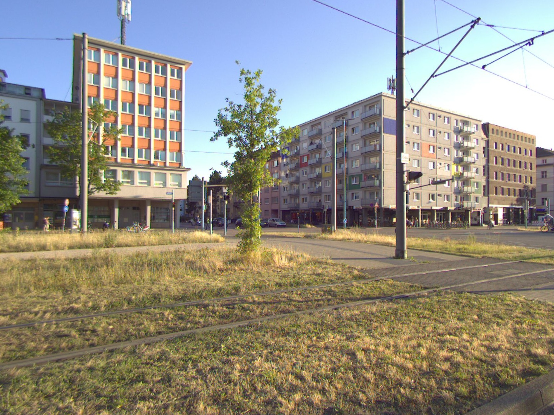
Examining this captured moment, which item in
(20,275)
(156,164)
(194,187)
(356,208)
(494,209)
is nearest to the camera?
(20,275)

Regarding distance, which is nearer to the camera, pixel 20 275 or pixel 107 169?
pixel 20 275

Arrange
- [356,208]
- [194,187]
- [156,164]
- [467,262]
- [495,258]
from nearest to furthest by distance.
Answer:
[467,262]
[495,258]
[194,187]
[156,164]
[356,208]

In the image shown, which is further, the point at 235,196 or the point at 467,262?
the point at 467,262

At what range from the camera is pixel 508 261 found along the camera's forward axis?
1118 centimetres

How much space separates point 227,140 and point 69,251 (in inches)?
294

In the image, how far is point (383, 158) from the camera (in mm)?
56047

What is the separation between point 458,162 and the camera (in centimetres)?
6810

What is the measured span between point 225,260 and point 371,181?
49.4m

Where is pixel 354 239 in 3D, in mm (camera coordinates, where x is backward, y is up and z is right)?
(-17729, -1588, 3954)

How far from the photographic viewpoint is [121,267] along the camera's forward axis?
30.0 feet

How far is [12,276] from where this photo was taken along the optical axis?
26.5ft

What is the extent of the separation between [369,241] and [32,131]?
46.4 meters

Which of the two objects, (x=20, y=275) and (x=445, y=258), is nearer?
(x=20, y=275)

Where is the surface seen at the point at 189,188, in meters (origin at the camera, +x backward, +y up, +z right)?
(-40.81, 2.16, -10.57)

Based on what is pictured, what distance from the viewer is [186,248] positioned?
12.7 metres

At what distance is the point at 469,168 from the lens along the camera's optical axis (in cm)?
6924

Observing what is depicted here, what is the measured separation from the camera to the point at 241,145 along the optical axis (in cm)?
1056

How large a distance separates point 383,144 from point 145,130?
3669 centimetres

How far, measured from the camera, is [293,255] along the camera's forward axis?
11122 mm

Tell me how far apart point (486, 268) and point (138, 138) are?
143 feet

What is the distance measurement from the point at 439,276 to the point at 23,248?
50.0ft

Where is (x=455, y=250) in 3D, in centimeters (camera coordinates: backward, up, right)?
(-1359, -163, 695)
